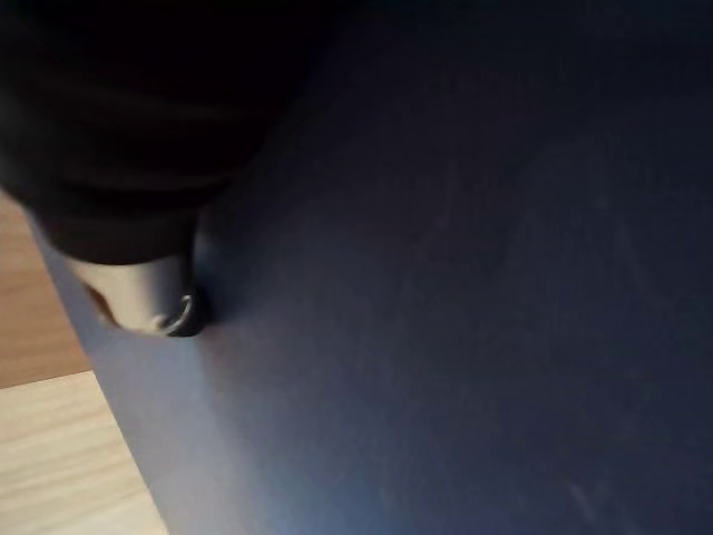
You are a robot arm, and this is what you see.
Q: If you stretched a string from point (x=396, y=468) straight to point (x=546, y=162), how long would it be? (Unit: cm)
A: 5.9 cm
Q: Would you say point (x=546, y=162) or point (x=379, y=482) is farther from the camera?
A: point (x=379, y=482)
Q: Give me the depth of point (x=475, y=362). (Unit: cm)
A: 5.4 cm
